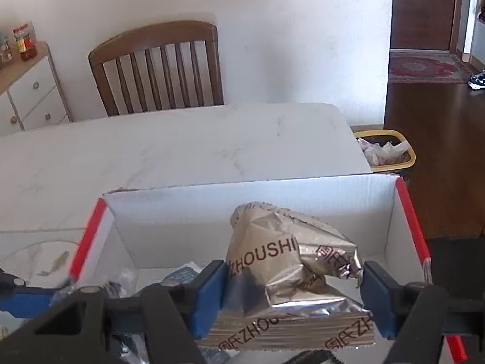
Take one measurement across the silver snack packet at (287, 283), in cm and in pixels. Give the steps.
Physical size ≈ 5.6 cm
Edges: (287, 209), (287, 348)
Size in pixels = 348 - 209 = 139 px
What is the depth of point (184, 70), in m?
1.185
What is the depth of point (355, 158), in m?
0.512
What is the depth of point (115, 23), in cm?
108.2
